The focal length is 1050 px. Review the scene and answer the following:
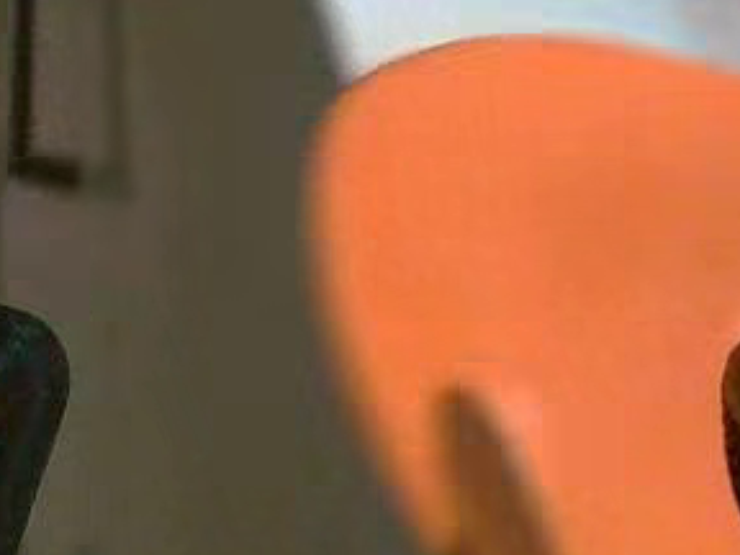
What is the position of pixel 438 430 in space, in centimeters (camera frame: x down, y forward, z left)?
(1.9, 12.8, -0.8)

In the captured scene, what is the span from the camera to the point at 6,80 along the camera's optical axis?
20.22 inches

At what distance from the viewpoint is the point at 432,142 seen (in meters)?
0.17

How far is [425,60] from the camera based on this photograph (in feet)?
0.64

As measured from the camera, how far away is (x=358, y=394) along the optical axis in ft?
0.40

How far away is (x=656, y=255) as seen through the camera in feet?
0.69

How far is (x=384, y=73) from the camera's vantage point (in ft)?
0.59

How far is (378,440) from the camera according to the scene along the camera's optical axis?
0.386 feet

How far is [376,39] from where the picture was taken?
227 mm

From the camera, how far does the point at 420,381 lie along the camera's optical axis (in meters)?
0.13
